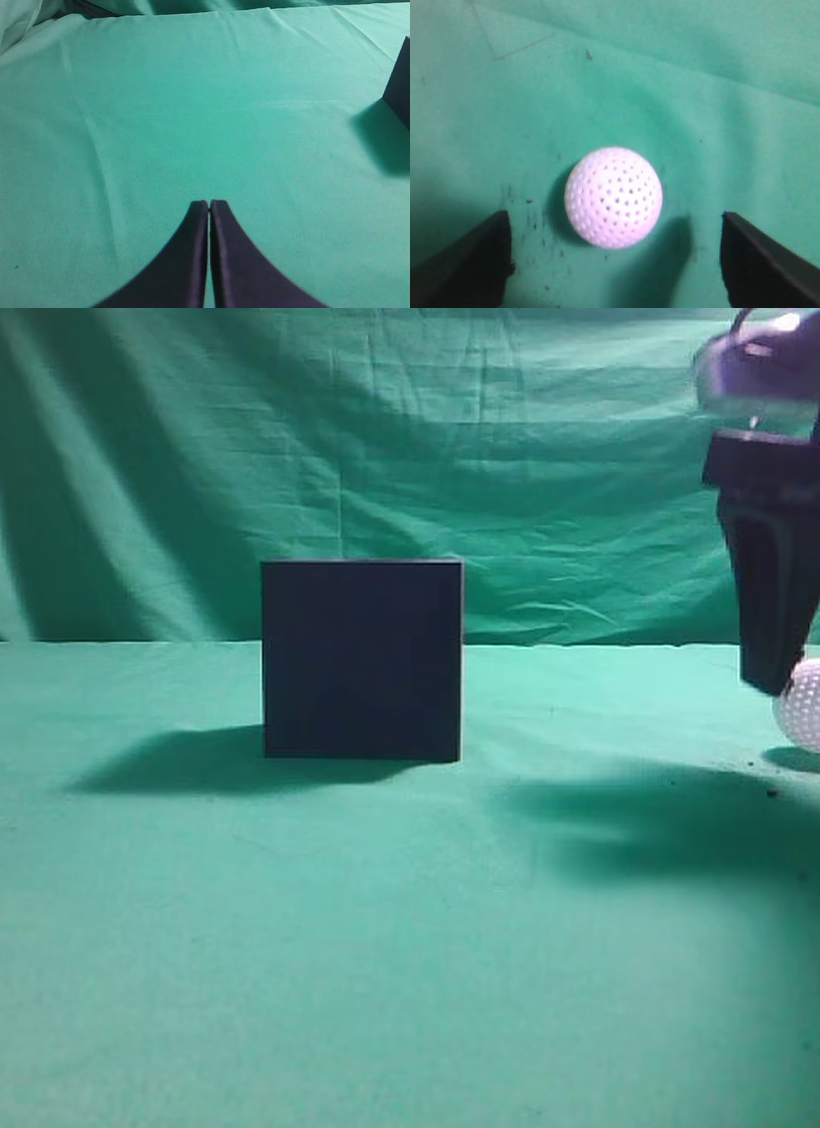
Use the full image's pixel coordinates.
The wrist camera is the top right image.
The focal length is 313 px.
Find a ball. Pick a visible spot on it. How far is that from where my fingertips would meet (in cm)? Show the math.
Where the fingertips would meet: pixel (613, 208), depth ≈ 12.1 cm
Ball: pixel (613, 197), depth ≈ 11.8 cm
Forward = object depth − fingertip depth = 11.8 − 12.1 = -0.3 cm
Right of the fingertips ≈ 0.0 cm
Down from the fingertips ≈ -0.5 cm
Distance = √(forward² + right² + down²) = √((-0.3)² + 0.0² + (-0.5)²) = 0.6 cm
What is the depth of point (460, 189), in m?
0.154
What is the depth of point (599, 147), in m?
0.150
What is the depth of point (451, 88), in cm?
14.8
